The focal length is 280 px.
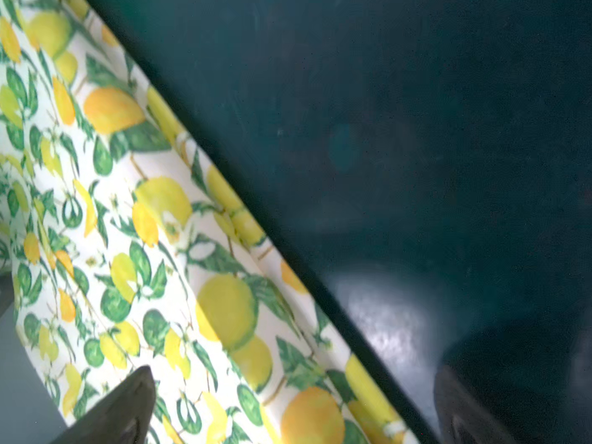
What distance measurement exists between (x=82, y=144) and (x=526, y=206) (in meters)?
0.176

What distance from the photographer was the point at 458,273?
9.2cm

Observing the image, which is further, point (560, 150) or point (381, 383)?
point (381, 383)

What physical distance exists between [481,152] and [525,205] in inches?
0.71

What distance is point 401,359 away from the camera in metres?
0.106

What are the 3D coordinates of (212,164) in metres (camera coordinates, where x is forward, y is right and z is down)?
(0.122, -0.036, -0.023)

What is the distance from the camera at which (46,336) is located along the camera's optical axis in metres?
0.207

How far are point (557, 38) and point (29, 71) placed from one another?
217 millimetres

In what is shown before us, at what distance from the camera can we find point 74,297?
0.180 meters

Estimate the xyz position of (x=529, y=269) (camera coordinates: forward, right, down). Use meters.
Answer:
(0.083, 0.067, 0.013)

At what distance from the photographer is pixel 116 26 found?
0.463 feet

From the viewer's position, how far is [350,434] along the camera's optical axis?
91 mm

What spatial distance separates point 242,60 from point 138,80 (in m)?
0.053

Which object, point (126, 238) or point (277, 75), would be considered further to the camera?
point (126, 238)

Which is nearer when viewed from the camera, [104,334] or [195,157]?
[195,157]

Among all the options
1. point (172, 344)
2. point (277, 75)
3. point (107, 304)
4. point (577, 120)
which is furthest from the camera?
point (107, 304)

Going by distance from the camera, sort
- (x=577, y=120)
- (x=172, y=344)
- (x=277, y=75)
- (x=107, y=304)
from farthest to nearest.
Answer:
(x=107, y=304)
(x=172, y=344)
(x=277, y=75)
(x=577, y=120)

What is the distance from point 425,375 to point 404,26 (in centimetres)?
10.9

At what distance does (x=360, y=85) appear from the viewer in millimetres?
94

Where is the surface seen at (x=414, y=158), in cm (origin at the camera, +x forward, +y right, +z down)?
(9.1, 3.8, -1.9)

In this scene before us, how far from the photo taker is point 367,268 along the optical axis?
0.105 metres

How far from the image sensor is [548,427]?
89 mm

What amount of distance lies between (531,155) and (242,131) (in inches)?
3.82
